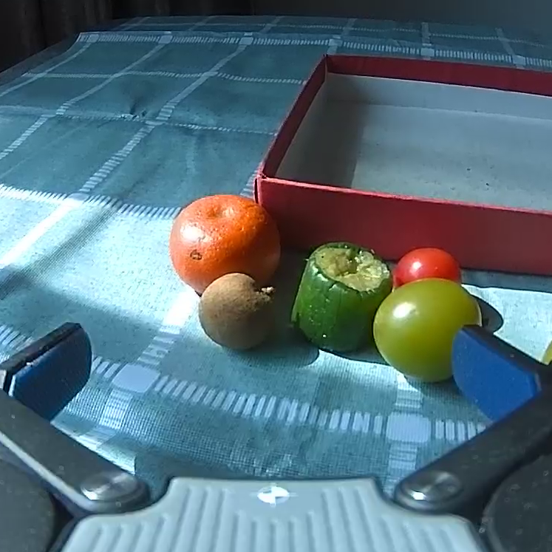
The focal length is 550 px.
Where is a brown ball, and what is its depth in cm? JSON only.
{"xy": [235, 310], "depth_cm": 18.4}
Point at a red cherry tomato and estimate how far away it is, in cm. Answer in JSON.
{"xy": [420, 263], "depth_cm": 19.7}
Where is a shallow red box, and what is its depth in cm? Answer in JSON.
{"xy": [514, 170], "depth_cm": 29.9}
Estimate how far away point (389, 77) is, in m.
0.38
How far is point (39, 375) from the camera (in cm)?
10.5
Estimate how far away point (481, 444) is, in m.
0.07
